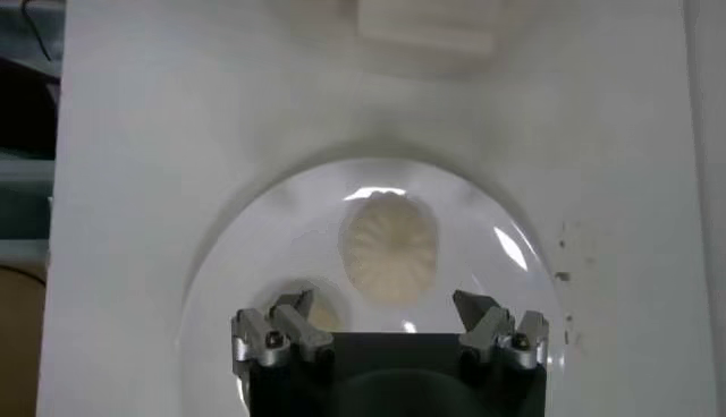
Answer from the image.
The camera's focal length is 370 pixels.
Comparing the surface at (580,349) and the surface at (515,369), the smaller distance from the camera belongs to the surface at (515,369).
Of the surface at (56,193) and the surface at (619,34), the camera is closer to the surface at (56,193).
Measured in 3D, the distance from the surface at (619,34) to the surface at (515,369) is 37.9 centimeters.
Between the surface at (404,358) and the surface at (134,121), the one more in the foreground is the surface at (404,358).
In this image, the depth of the surface at (247,50) is roughly 33.0 centimeters.
